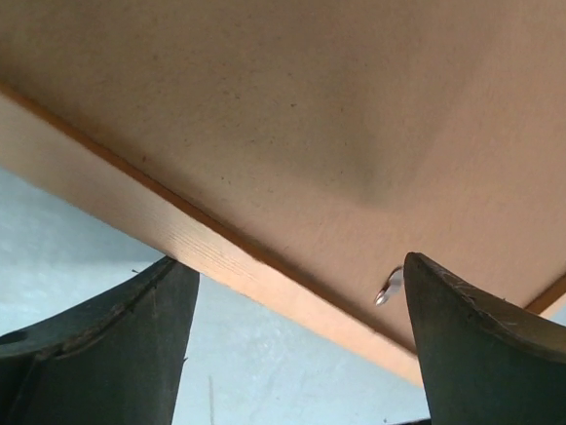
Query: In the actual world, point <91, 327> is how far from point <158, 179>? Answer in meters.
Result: 0.057 m.
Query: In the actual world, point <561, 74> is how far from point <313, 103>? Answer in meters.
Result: 0.114 m.
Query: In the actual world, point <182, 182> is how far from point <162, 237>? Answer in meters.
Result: 0.019 m.
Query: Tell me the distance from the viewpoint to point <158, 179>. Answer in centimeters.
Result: 13.1 cm.
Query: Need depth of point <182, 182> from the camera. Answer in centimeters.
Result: 13.4 cm.
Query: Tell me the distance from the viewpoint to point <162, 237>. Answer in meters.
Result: 0.138 m.
